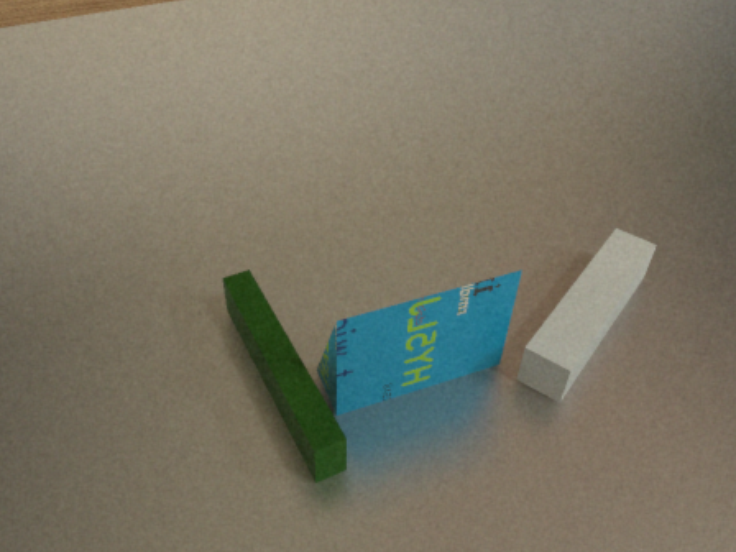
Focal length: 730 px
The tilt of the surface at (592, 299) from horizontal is 0°.
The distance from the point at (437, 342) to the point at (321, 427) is 50 mm.
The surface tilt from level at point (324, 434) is 0°.
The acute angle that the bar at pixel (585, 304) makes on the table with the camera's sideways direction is 54°.
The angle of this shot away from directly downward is 46°.
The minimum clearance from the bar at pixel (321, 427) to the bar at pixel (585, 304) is 73 mm.
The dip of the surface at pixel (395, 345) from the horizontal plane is 90°.
